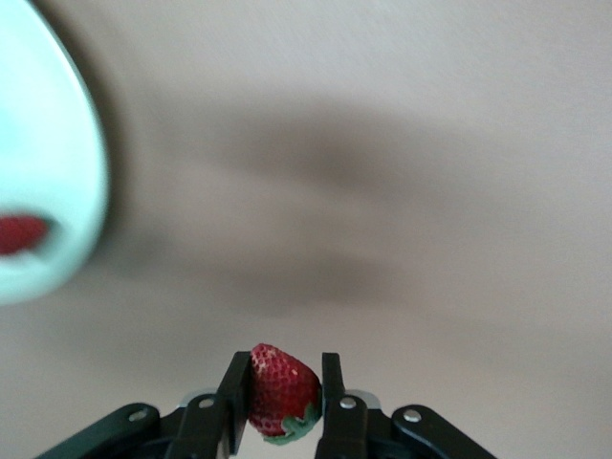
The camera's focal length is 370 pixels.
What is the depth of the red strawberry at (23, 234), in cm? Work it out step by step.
Actual size ≈ 2.0 cm
Endpoints: (23, 215), (23, 249)
Size in pixels = 249 - 215 = 34 px
Depth = focal length · actual size / size in pixels = 370 · 2.0 / 34 = 21.8 cm
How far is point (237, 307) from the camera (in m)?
0.25
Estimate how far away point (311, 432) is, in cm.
29.3
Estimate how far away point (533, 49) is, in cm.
17.9
